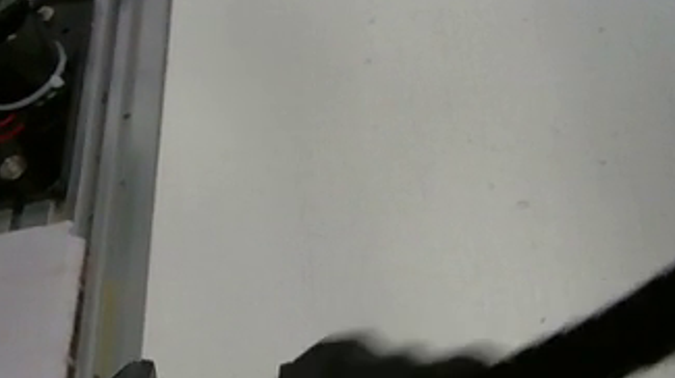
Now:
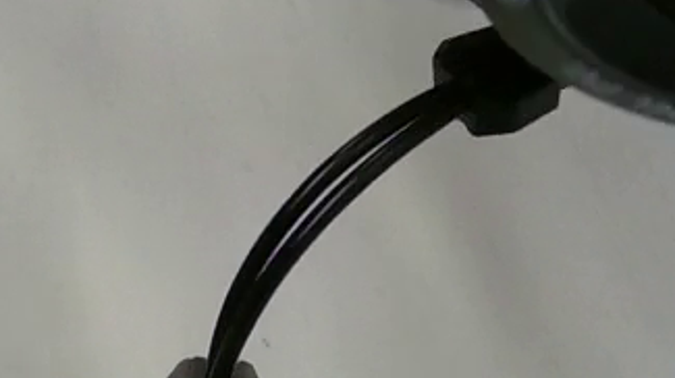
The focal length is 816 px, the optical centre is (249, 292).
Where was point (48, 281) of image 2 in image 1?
[284, 310]
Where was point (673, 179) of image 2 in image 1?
out of view
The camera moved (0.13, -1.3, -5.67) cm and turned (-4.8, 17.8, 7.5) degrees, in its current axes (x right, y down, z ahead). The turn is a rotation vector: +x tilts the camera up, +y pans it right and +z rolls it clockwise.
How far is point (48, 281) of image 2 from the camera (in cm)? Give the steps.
In image 1: (284, 310)
Lens distortion: small
Corrected for the turn = (284, 310) rotated by (4.8, -17.8, -7.5) degrees = (23, 253)
Disparity in y = 253 - 281 = -28 px
Pixels from centre = 253 - 292 = -39 px
Depth = (focal length × move down - pixels from centre × move ahead) / disparity = (816 × (-1.3) - (-39) × (-5.67)) / (-28) = (-1060.8 - 221.13) / (-28) = -1281.93 / (-28) = 45.8 cm
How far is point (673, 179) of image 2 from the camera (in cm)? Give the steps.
In image 1: out of view, so can't triangulate
Estimated depth ≈ 45.4 cm
